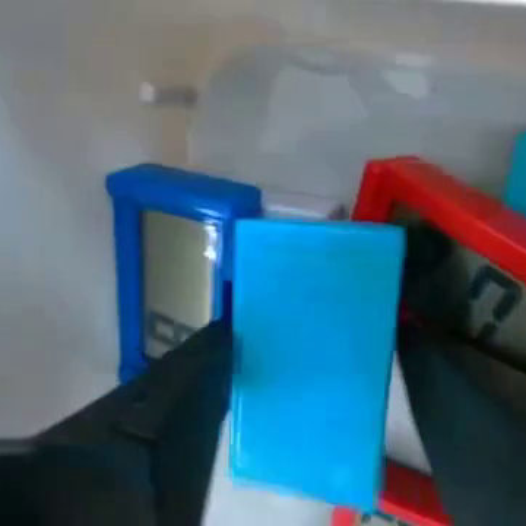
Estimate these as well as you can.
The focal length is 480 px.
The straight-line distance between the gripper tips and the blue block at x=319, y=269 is 24 mm.
